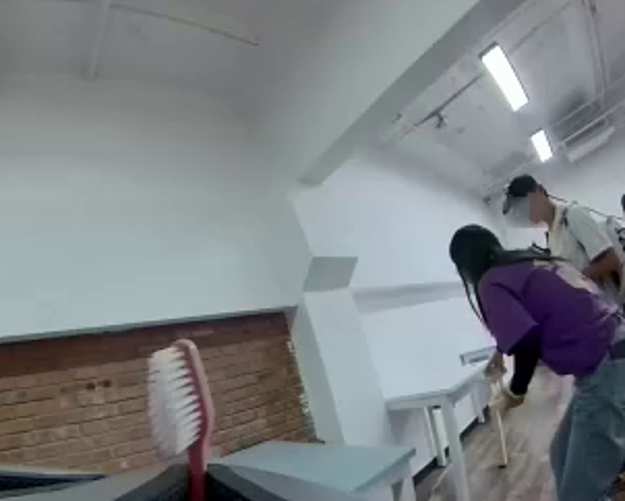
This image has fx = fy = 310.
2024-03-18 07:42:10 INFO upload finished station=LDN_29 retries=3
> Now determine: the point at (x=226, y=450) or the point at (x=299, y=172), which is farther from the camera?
That would be the point at (x=299, y=172).
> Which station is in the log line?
LDN_29
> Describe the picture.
A gripper holds a brush with white bristles in a white-walled room with a brick section, while a person in a purple shirt leans over near a white table and another in a cap stands behind.
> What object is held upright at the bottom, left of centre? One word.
Toothbrush
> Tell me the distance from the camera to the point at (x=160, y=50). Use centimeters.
Looks like 174 cm.
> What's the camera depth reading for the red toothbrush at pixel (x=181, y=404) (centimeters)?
9 cm.
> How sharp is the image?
Somewhat soft and blurry
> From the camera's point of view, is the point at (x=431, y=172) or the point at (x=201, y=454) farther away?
The point at (x=431, y=172) is the more distant one.
